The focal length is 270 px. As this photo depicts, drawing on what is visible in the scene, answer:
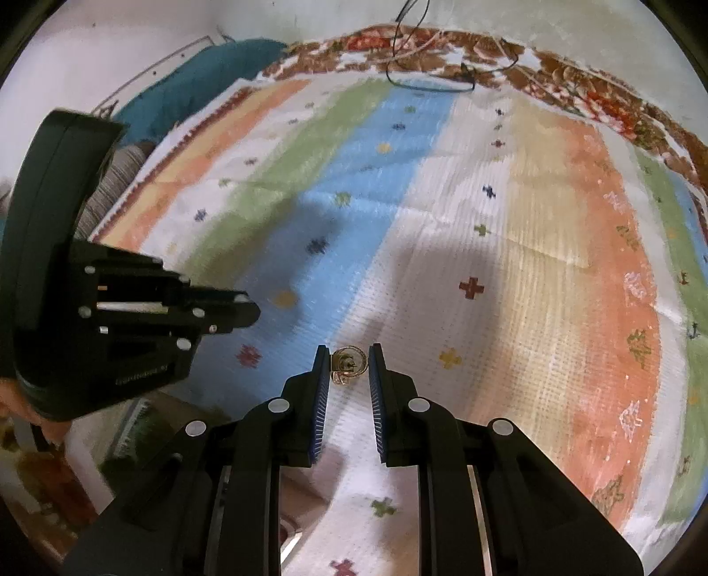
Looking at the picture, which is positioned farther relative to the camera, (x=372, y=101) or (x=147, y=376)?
(x=372, y=101)

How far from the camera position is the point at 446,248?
220 millimetres

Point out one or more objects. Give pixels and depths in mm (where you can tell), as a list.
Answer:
- teal cushion (195, 93): 518 mm
- thin black cord (431, 91)
- small gold ring-shaped jewel (350, 361)

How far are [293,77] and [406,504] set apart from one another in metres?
0.838

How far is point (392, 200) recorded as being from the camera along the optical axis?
25.9 cm

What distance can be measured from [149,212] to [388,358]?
0.444 m

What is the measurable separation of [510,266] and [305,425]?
0.203 meters

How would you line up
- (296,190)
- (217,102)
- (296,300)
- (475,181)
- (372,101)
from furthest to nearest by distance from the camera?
(217,102) → (372,101) → (296,190) → (475,181) → (296,300)

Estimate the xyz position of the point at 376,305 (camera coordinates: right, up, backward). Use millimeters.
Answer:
(18, -12, -208)

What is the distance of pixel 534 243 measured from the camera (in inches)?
8.11

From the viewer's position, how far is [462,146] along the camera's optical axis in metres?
0.291

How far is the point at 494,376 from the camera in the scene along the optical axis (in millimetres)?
164

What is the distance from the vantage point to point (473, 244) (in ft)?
0.712

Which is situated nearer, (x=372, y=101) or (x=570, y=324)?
(x=570, y=324)

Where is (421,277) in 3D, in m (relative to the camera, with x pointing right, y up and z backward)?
(0.055, 0.010, -0.212)

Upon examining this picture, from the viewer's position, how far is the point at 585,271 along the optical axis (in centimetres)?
18.3

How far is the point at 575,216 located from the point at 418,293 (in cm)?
20.6

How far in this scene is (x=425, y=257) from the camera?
220mm
